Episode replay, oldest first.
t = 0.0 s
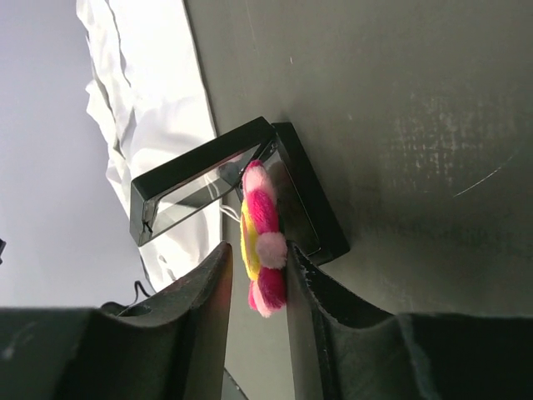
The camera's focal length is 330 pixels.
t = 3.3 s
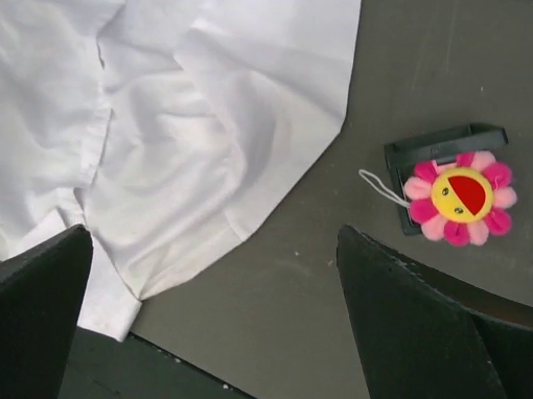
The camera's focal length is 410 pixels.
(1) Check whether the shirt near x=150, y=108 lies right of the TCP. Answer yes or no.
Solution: no
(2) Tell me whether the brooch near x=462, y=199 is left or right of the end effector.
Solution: right
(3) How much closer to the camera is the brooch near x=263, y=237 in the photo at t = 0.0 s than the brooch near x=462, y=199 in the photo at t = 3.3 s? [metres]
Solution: 0.16m
